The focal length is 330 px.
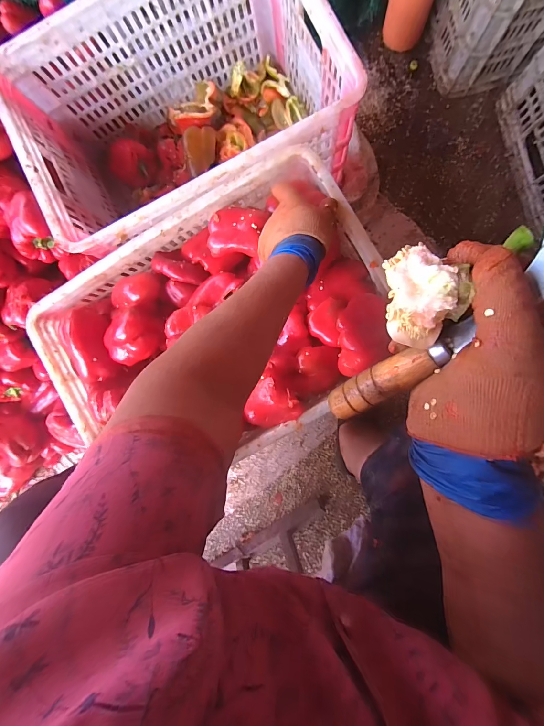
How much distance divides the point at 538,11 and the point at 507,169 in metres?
0.253

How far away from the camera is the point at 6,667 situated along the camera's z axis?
12.5cm

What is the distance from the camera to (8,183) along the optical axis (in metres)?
0.541

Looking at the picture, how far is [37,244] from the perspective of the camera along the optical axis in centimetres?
54.4

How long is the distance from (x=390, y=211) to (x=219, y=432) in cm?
66.7

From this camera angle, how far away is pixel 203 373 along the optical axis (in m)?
0.265

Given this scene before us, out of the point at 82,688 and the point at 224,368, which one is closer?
the point at 82,688

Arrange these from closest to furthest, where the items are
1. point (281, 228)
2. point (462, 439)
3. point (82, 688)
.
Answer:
1. point (82, 688)
2. point (462, 439)
3. point (281, 228)

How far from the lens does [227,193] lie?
1.543 ft

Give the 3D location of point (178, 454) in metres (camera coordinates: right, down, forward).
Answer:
(-0.058, 0.055, 0.215)

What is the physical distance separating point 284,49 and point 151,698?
2.984 ft

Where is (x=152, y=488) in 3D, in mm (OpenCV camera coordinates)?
(-67, 69, 195)

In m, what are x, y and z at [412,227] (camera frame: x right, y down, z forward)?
(0.307, -0.297, 0.692)

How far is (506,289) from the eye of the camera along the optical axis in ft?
0.545

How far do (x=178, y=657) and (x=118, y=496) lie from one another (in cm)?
8.5

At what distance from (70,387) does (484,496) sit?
54.7 centimetres

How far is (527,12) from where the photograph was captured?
508 mm

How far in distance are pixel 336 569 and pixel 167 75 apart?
0.939 metres

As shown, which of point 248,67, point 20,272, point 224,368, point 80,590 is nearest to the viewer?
point 80,590

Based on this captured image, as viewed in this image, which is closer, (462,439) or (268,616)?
(462,439)

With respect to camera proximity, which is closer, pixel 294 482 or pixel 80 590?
pixel 80 590

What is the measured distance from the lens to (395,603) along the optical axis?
33.8cm

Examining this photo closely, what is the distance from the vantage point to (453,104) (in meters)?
0.680
